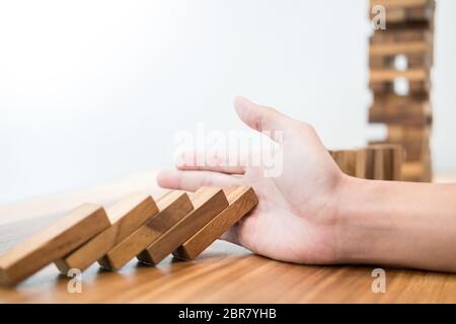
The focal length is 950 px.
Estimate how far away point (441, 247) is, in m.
0.59
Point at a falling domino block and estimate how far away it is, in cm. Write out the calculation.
Location: (114, 233)
Endpoints: (62, 272), (151, 197)
Size in the image = √((151 − 62)² + (272 − 197)²) = 116 px
Actual size ≈ 7.2 cm
Depth = focal length × actual size / size in the image = 950 × 7.2 / 116 = 59.0 cm
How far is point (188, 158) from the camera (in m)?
0.73
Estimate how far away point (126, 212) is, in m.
0.59
